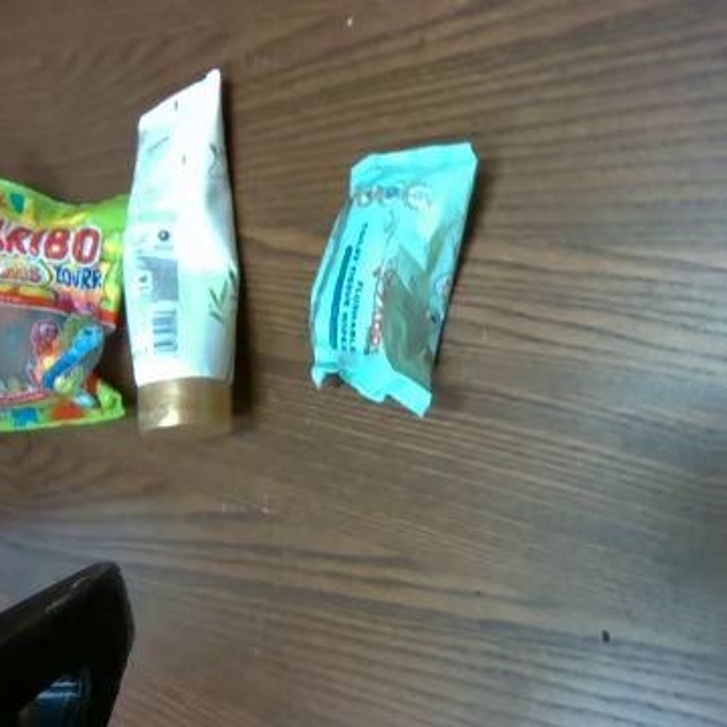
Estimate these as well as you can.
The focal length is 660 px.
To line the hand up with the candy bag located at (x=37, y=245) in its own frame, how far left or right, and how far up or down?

left by 0.267 m; down by 0.037 m

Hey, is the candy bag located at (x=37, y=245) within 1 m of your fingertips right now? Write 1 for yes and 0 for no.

1

